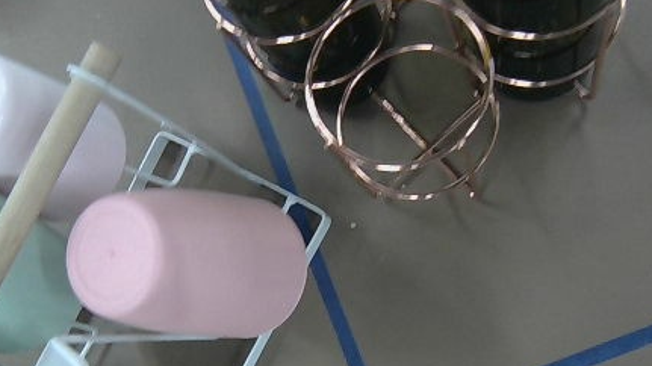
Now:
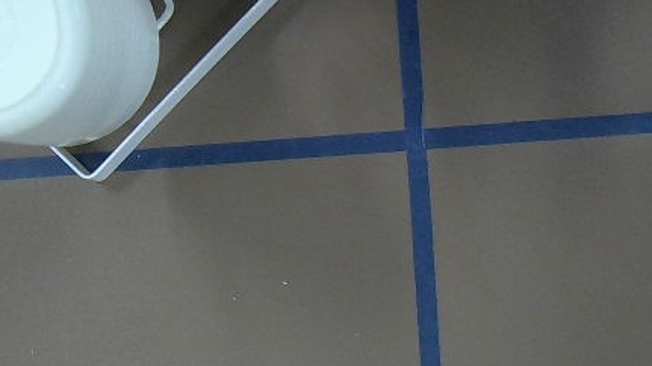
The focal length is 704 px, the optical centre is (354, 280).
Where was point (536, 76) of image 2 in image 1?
[458, 359]
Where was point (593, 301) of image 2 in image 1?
out of view
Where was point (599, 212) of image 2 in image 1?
out of view
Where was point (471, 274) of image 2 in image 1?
out of view
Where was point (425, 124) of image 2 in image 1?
out of view
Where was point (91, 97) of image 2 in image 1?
out of view
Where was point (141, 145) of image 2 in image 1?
out of view
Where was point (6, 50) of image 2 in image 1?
out of view
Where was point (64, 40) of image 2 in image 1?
out of view
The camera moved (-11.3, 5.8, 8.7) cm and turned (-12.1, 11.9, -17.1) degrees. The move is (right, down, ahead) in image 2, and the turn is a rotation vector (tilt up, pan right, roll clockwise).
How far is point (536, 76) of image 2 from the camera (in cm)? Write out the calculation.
Same point in image 1: (458, 359)
Lens distortion: small
Corrected for the turn = (458, 359) rotated by (12.1, -11.9, 17.1) degrees = (307, 217)
Shift in x = 307 - 536 = -229 px
Pixels from centre = 307 - 354 = -47 px
Depth = (focal length * move right - pixels from centre * move ahead) / shift = (704 * (-11.3) - (-47) * 8.7) / (-229) = (-7955.2 - (-408.9)) / (-229) = -7546.3 / (-229) = 33.0 cm
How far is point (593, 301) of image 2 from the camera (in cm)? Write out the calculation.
Same point in image 1: out of view, so can't triangulate
Depth by eye ~ 33.6 cm
